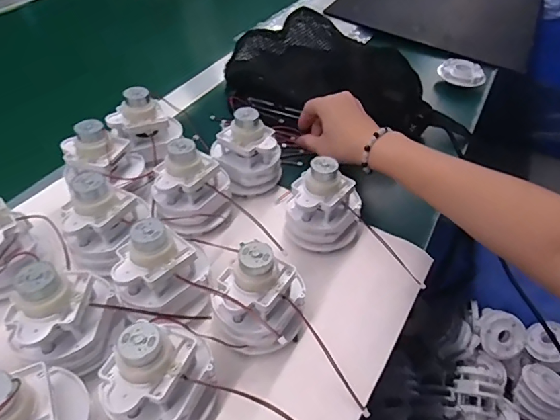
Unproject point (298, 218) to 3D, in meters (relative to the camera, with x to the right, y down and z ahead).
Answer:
(0.018, 0.008, 0.403)

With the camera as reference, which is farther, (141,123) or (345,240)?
(141,123)

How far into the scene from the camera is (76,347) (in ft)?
1.049

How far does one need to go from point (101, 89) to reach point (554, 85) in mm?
1603

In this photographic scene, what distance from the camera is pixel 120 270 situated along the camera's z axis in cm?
33.3

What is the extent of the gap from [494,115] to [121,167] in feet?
5.423

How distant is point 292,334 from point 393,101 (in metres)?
0.300

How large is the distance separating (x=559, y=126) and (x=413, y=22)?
127.8cm

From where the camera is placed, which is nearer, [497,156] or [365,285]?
[365,285]

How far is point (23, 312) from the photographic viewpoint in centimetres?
30.9

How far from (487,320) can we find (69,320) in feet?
2.035

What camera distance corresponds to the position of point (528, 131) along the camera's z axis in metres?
1.736

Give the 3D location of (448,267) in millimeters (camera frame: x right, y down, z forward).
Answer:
(286, 97, 736)

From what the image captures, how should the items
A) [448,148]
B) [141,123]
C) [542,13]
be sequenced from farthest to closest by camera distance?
1. [542,13]
2. [448,148]
3. [141,123]

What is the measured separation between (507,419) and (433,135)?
427 mm

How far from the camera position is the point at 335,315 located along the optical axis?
1.258ft

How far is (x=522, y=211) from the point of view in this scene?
0.327 meters

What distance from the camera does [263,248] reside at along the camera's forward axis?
12.51 inches

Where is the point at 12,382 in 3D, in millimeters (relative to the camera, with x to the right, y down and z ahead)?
(-140, 91, 253)

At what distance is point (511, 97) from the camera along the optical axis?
1.670 m

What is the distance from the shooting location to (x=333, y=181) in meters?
0.387

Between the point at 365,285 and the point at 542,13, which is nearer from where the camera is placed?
the point at 365,285

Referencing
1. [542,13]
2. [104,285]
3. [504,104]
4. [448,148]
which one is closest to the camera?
[104,285]
